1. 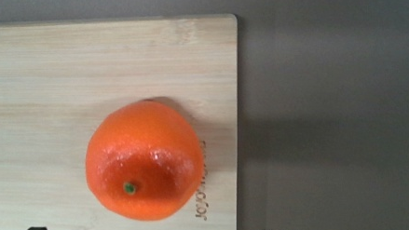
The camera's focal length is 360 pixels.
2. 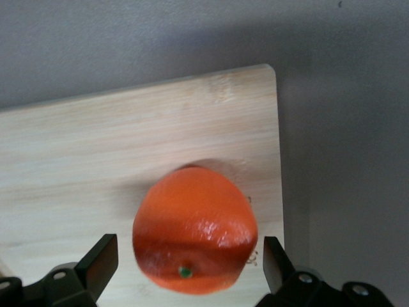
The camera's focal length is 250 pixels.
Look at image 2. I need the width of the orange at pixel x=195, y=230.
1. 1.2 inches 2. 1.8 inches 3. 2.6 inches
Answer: 3
